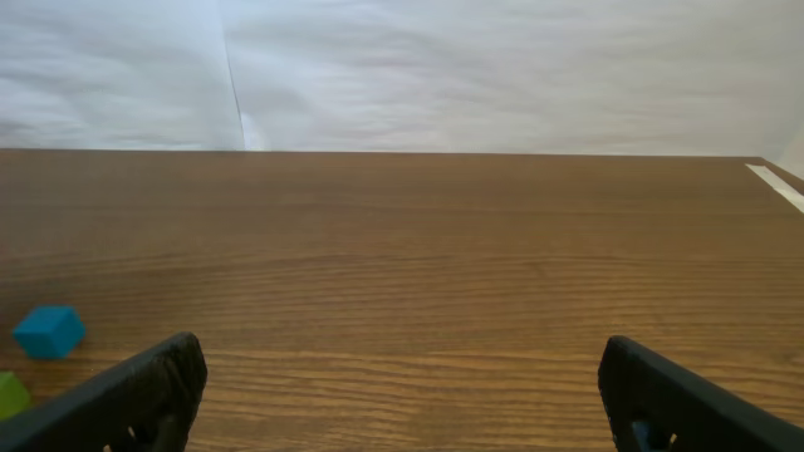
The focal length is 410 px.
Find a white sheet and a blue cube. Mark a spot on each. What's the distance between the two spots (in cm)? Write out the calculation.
White sheet: at (116, 80), depth ≈ 58.0 cm
Blue cube: at (48, 333), depth ≈ 29.3 cm
Offset in the image plane ≈ 32.4 cm
Depth offset = 58.0 - 29.3 = 28.7 cm
Total distance = √(offset in the image plane² + depth offset²) = √(32.4² + 28.7²) = 43.3 cm
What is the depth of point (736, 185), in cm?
56.2
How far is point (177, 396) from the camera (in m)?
0.089
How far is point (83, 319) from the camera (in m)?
0.338
